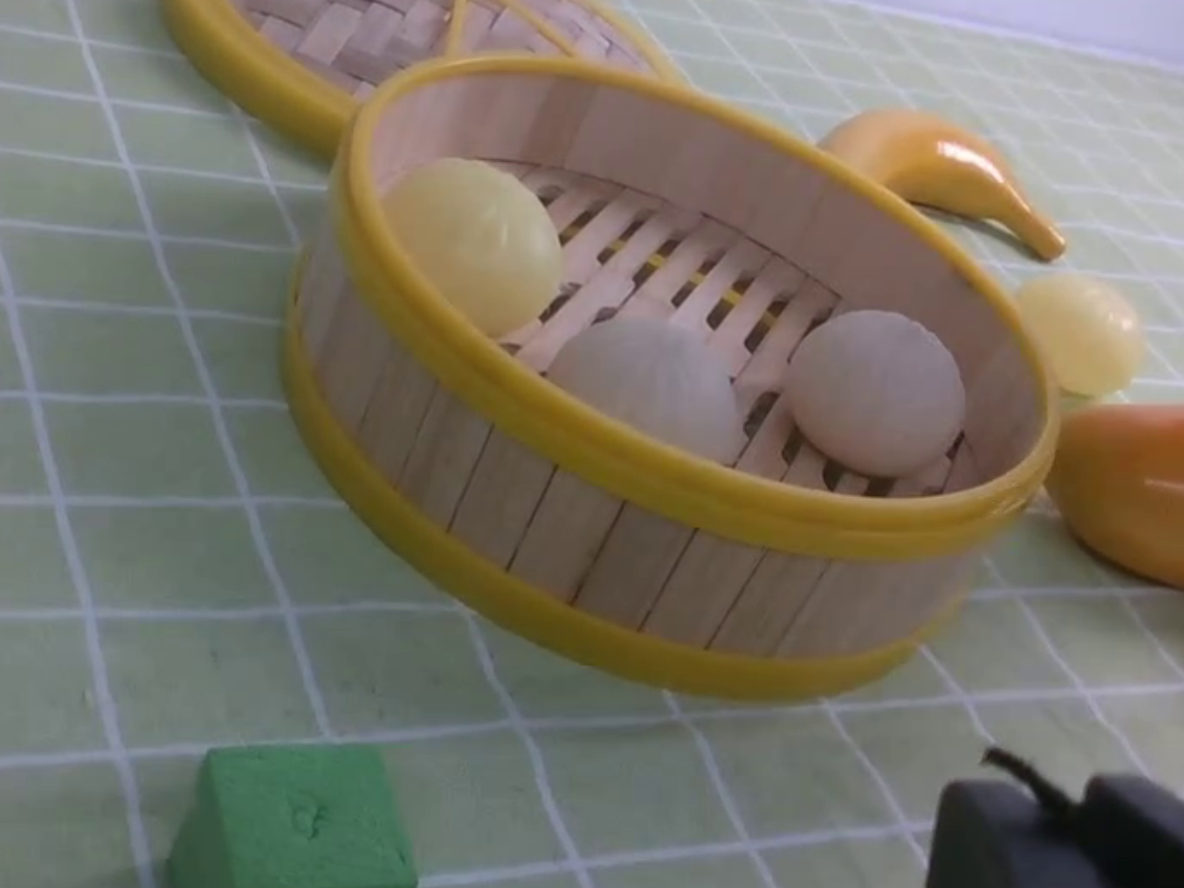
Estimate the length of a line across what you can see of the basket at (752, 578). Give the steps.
Physical size ≈ 18.7 cm
Opposite edges: (329, 222), (981, 548)
Size in the image = √((981 - 329)² + (548 - 222)²) = 729 px
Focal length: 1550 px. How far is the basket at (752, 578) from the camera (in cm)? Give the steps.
Depth = focal length × physical size / size in the image = 1550 × 18.7 / 729 = 39.8 cm
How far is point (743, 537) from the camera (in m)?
0.364
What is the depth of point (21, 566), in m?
0.351
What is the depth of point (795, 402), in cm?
46.9
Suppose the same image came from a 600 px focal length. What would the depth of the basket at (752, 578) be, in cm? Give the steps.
Depth = focal length × physical size / size in the image = 600 × 18.7 / 729 = 15.4 cm
